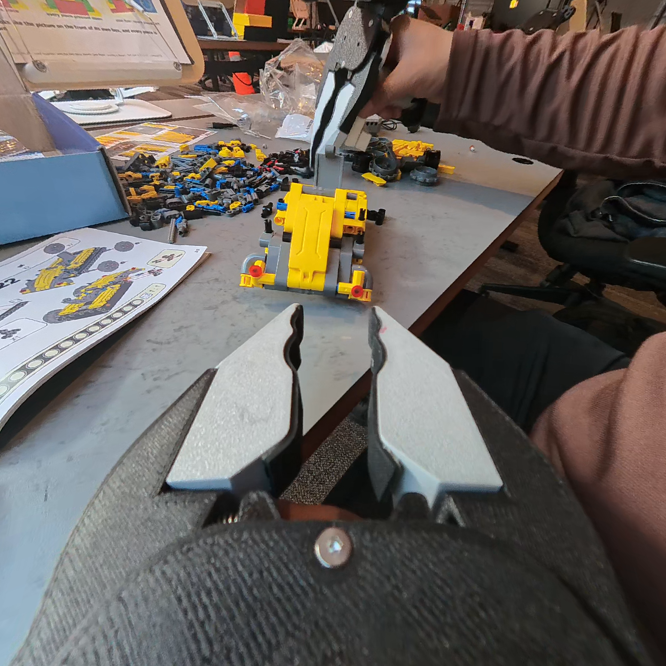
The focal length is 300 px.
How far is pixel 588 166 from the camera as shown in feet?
1.066

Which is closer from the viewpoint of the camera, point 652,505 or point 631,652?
point 631,652

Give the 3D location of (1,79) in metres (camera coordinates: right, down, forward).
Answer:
(-0.360, -0.276, 0.337)

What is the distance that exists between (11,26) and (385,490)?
0.644 m

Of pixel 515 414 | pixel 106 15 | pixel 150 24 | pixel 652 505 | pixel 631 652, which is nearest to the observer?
pixel 631 652

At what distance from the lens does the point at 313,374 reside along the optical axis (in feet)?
0.562

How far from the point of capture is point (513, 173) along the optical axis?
46.8 centimetres

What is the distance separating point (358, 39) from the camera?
1.011 feet

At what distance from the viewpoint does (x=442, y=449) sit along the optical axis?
2.72 inches

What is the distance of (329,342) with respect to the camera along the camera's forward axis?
0.190 m

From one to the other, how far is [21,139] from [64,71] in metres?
0.128

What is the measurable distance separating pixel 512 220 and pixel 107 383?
0.403m

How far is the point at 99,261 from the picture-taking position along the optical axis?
9.06 inches

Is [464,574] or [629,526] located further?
[629,526]

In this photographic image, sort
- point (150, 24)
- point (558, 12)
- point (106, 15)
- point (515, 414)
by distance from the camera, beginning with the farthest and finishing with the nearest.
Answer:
point (558, 12)
point (150, 24)
point (106, 15)
point (515, 414)

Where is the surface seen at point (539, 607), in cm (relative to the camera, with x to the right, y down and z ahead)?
(3.0, 4.0, 4.3)

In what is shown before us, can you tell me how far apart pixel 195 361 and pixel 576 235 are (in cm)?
106.2

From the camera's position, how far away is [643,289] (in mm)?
894

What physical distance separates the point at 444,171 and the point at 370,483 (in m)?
0.437

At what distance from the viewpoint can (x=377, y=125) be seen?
55.6cm

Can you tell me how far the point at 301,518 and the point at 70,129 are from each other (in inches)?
15.17

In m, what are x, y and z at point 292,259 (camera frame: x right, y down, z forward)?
(-0.025, -0.047, 0.193)

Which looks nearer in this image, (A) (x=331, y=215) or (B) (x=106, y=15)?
(A) (x=331, y=215)
